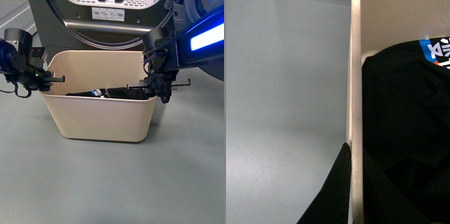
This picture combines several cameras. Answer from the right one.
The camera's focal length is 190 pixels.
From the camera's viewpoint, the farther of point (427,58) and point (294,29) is point (294,29).
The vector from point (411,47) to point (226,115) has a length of 28.3 cm.
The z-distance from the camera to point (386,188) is 6.7 cm.
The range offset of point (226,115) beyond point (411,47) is 3.7 cm.
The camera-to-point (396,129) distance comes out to 23.0 cm.
